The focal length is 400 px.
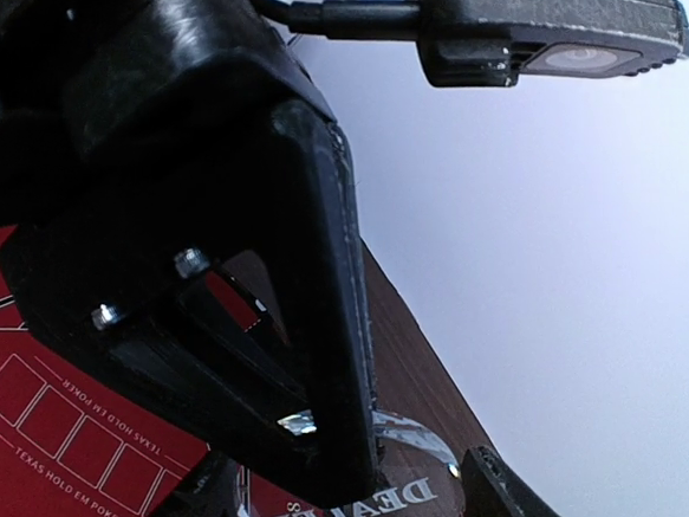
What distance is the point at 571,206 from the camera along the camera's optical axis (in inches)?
19.16

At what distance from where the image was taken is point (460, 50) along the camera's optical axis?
0.060 m

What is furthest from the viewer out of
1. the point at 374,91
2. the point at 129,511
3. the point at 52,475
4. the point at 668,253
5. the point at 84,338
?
the point at 374,91

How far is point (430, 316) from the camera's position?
62.6 centimetres

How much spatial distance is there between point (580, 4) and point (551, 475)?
2.339 feet

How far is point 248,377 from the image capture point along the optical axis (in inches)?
3.48

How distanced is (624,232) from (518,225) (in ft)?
0.509

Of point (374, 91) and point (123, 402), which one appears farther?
point (374, 91)

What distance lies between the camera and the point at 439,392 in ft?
1.870

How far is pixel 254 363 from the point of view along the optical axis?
0.091 metres

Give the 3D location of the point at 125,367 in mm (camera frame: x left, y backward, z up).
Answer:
(41, -67, -21)

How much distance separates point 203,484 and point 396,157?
58.9cm

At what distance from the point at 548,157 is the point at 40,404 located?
0.621m

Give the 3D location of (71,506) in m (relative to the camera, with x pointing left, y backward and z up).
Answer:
(0.190, -0.198, -0.174)

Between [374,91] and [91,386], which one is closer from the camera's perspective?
[91,386]

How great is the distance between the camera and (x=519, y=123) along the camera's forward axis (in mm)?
505

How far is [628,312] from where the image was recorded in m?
0.461
